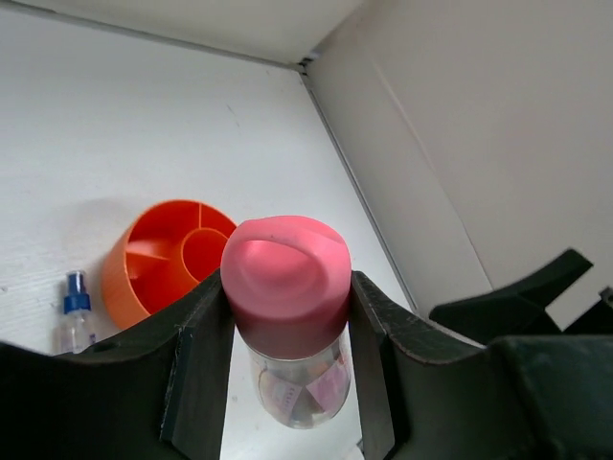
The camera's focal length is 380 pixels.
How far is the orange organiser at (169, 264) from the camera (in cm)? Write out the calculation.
Physical span ≈ 14.6 cm
Opposite edges: (104, 302), (216, 211)
Apparent span = √((216 - 104)² + (302 - 211)²) = 144 px
Depth = focal length × physical span / apparent span = 380 × 14.6 / 144 = 38.5 cm
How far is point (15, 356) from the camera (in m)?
0.039
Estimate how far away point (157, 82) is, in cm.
55.5
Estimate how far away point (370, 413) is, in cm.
9.7
